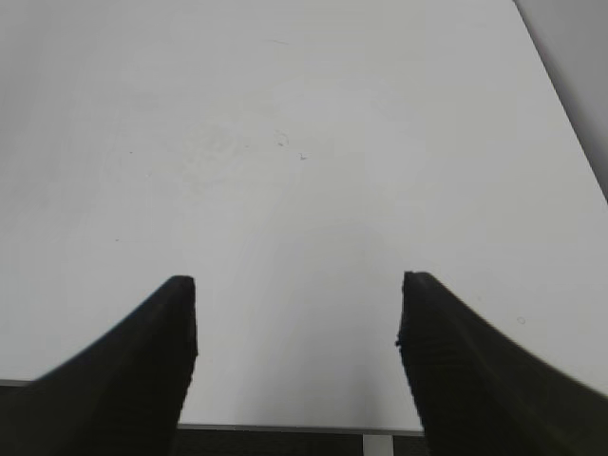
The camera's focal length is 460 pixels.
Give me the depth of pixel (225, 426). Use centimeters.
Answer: 31.5 cm
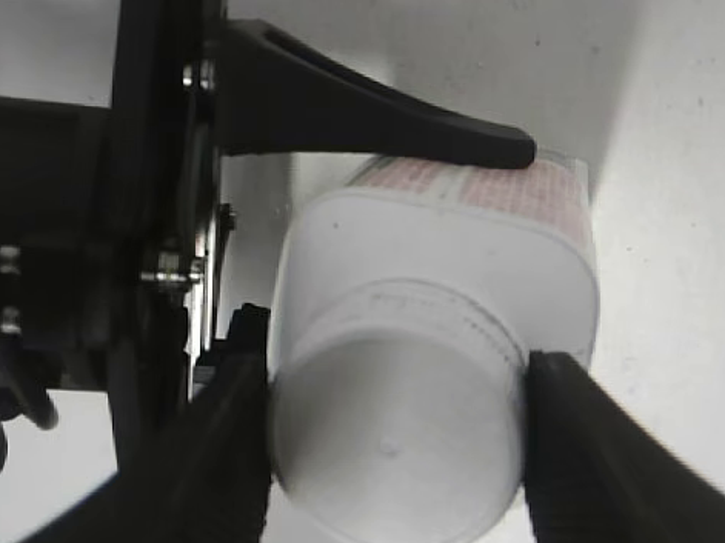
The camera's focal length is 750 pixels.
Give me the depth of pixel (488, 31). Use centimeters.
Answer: 20.2 cm
